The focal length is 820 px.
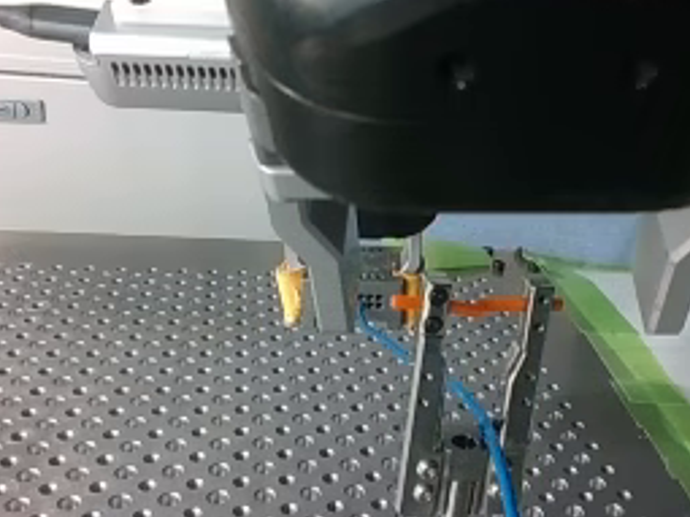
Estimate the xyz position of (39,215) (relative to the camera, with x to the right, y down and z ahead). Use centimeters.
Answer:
(-38.1, -5.4, 109.1)

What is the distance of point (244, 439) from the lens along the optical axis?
0.41 m

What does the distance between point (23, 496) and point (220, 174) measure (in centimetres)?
76.1

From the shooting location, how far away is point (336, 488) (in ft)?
1.24

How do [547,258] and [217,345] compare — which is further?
[547,258]

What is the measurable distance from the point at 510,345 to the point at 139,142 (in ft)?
2.25

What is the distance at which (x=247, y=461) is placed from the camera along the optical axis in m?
0.39

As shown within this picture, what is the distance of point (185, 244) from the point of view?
25.29 inches

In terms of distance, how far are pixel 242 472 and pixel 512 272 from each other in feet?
1.08

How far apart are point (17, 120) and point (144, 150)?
14.7 cm

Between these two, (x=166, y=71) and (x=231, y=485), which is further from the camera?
(x=231, y=485)

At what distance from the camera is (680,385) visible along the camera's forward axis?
495 mm

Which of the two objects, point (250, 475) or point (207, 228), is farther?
point (207, 228)

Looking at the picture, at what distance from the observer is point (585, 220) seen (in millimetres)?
717

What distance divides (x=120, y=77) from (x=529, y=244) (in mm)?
524

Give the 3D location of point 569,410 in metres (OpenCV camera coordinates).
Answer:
(0.127, 0.086, 0.455)

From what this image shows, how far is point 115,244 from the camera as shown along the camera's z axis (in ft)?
2.07

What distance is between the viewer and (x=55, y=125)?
3.465ft

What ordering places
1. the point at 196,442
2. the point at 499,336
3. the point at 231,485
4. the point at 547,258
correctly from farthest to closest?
the point at 547,258 > the point at 499,336 > the point at 196,442 > the point at 231,485

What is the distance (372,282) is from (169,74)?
0.15 m

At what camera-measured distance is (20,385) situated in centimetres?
44.5

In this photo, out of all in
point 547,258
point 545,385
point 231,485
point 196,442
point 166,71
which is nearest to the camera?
point 166,71

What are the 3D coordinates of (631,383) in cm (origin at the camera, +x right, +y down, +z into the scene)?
(17.6, 7.7, 48.9)
